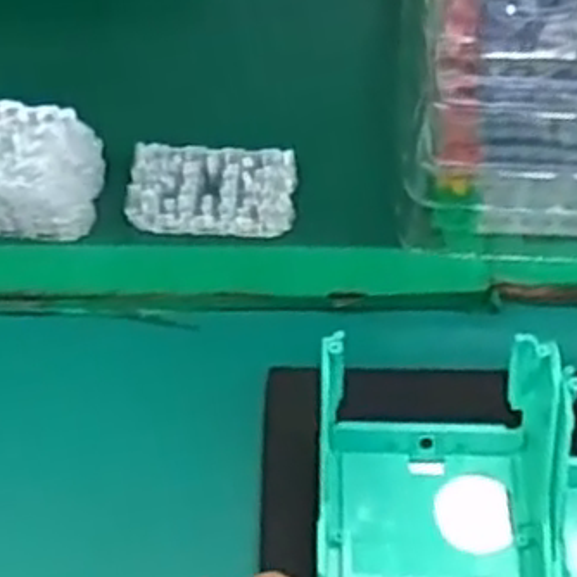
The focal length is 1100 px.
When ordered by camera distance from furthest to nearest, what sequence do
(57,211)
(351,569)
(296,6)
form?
(296,6), (57,211), (351,569)

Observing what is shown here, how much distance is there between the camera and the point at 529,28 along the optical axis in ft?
1.492

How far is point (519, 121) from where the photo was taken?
42.8 centimetres

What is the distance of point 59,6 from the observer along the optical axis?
0.554m

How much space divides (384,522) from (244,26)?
0.825 feet

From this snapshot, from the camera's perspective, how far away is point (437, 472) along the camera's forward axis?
39.4cm

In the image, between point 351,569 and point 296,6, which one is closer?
point 351,569

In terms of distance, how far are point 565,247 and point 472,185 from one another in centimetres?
4.4

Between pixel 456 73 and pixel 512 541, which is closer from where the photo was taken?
pixel 512 541

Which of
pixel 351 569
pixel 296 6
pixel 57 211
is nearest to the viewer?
pixel 351 569

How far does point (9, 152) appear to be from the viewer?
0.408 meters

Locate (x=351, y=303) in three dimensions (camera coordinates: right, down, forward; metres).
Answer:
(0.024, 0.006, 0.426)

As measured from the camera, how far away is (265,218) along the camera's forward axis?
436mm

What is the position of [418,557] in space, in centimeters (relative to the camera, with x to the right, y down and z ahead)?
(4.5, 9.2, 38.0)

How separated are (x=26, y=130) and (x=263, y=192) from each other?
0.311 ft

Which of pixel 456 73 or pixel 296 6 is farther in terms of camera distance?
pixel 296 6

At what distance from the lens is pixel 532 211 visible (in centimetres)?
42.7

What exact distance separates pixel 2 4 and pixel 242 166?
0.198 m

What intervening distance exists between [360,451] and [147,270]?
0.372 ft

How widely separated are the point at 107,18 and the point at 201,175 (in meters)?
0.144

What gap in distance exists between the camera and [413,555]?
0.380 meters

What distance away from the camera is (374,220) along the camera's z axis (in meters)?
0.439

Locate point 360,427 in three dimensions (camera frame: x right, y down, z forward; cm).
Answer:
(2.6, 5.0, 39.7)
